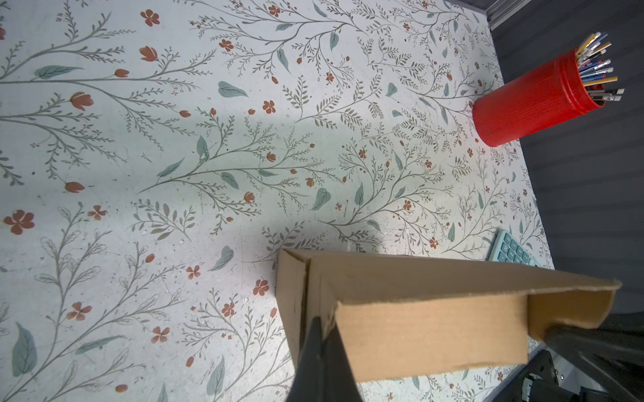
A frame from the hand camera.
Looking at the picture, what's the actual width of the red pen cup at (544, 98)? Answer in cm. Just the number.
9.7
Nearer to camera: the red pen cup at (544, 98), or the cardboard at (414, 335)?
cardboard
